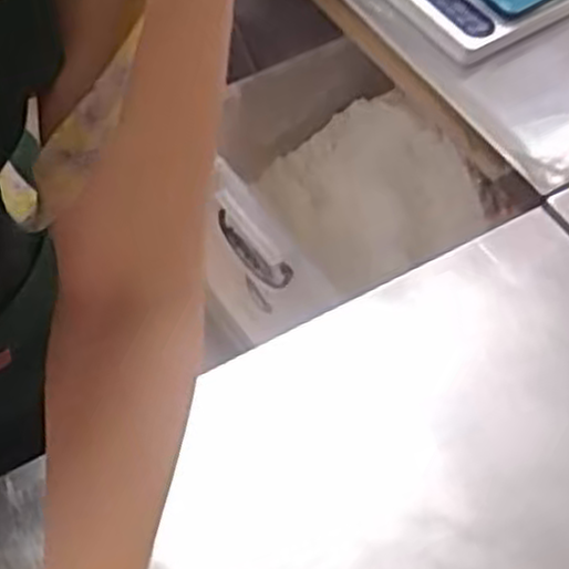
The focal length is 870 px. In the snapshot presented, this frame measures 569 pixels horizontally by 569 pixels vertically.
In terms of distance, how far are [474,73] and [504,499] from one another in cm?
43.5

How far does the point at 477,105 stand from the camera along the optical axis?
0.866 meters

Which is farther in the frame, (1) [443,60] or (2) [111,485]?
(1) [443,60]

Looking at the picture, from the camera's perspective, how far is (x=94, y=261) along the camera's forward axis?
380mm

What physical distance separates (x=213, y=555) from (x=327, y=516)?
86mm

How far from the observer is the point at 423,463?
643 millimetres

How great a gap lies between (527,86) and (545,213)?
0.543ft

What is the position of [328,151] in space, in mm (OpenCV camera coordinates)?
(65, -209, 1496)

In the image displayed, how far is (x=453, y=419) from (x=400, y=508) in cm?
9.5

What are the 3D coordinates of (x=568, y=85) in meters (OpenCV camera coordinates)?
(0.264, -0.180, 0.917)

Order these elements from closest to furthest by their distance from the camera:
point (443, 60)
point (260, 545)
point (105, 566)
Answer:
point (105, 566)
point (260, 545)
point (443, 60)

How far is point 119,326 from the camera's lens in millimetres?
379

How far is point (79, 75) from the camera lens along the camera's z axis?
1.011 feet

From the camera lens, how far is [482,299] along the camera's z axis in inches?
29.26

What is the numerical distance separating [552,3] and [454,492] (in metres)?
0.531

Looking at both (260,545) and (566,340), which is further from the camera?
(566,340)

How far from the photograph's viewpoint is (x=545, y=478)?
65.6 centimetres

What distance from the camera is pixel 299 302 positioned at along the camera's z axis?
1133mm

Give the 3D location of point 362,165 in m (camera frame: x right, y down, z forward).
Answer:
(0.120, -0.183, 1.485)

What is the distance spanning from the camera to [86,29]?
0.300 m

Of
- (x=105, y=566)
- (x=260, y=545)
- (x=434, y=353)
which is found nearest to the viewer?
(x=105, y=566)

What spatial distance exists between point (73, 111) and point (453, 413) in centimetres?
44.9
